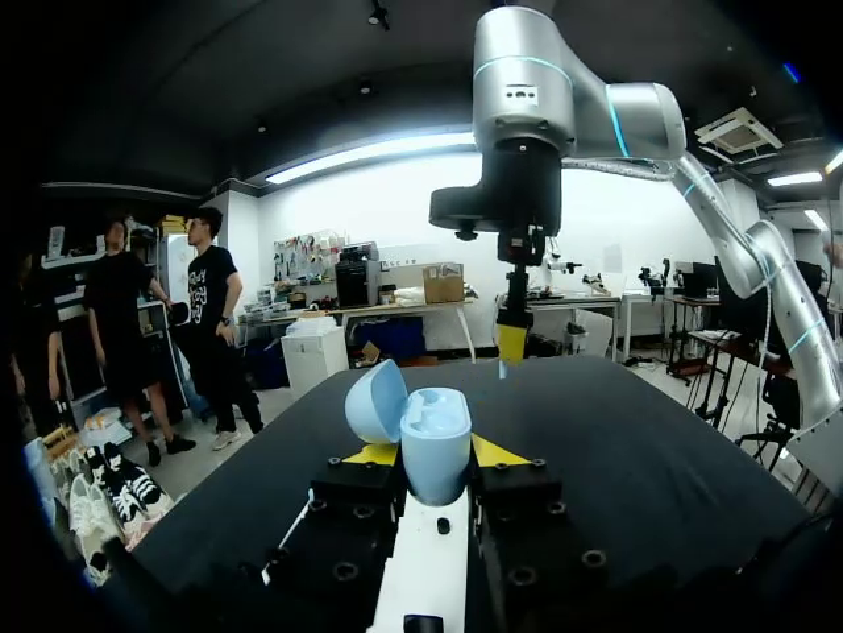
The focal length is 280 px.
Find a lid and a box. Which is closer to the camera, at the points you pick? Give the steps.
Lid: at (376, 401), depth ≈ 9.7 cm
Box: at (443, 277), depth ≈ 238.8 cm
Depths: 9.7 < 238.8
Answer: lid
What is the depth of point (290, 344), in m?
2.05
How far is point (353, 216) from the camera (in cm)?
299.0
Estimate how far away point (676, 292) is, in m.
2.23
